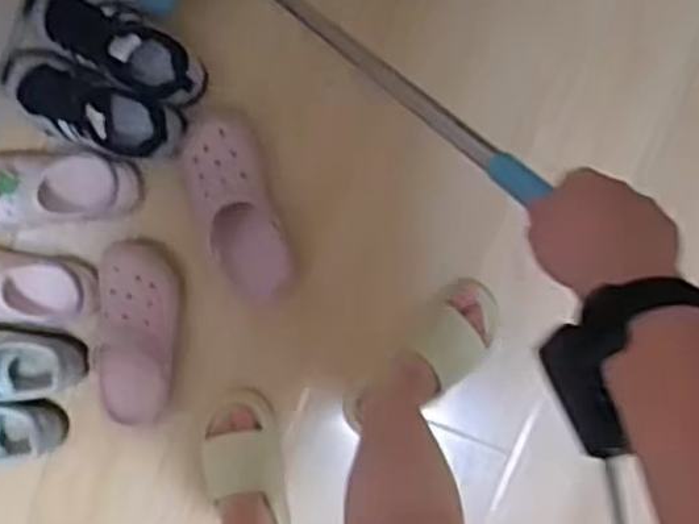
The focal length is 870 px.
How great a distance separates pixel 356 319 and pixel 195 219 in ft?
0.845

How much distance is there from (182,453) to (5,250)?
35.9 centimetres

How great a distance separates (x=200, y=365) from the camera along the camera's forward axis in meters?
1.160

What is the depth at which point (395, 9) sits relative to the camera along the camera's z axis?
43.59 inches

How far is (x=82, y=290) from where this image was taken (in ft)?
3.667

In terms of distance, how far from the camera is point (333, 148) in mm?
1128

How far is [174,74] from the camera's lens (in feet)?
3.502

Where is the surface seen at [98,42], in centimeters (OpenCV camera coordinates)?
(-29.9, -26.1, 104.0)

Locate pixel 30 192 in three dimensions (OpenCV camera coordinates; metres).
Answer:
(-0.397, -0.086, 1.093)

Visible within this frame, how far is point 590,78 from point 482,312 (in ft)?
1.106

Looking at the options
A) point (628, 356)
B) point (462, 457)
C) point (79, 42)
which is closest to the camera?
point (628, 356)

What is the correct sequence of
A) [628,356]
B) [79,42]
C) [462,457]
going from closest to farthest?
1. [628,356]
2. [79,42]
3. [462,457]

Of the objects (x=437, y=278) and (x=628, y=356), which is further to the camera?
(x=437, y=278)

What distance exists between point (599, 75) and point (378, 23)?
0.973 feet

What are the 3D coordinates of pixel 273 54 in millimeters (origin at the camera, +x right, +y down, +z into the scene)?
(-98, -265, 1114)

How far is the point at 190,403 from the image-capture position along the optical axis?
1.159m

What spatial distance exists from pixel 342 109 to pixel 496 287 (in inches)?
11.97

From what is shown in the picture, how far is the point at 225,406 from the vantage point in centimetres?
116.9

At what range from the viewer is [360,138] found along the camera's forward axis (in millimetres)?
1114

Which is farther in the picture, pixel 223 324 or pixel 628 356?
pixel 223 324

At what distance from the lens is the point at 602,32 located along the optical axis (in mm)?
1112

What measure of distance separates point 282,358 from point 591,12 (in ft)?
2.000

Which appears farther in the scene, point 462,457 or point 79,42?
point 462,457
